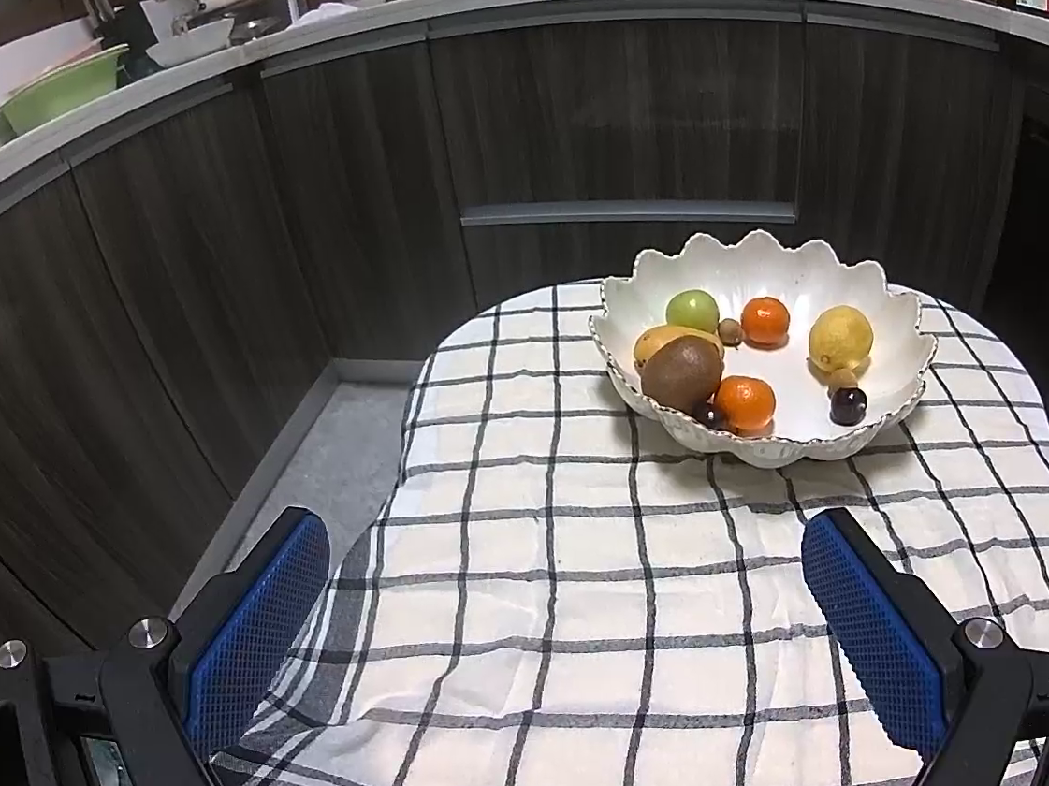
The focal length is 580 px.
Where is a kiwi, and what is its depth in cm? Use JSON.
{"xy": [683, 373], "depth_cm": 40.5}
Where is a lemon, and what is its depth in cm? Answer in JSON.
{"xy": [839, 343], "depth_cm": 43.2}
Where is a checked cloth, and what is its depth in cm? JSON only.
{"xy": [569, 690], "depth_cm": 27.9}
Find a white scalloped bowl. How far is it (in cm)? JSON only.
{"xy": [808, 276], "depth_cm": 53.4}
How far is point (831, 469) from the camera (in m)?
0.390
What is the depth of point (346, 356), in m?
1.259
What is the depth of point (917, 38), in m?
0.683
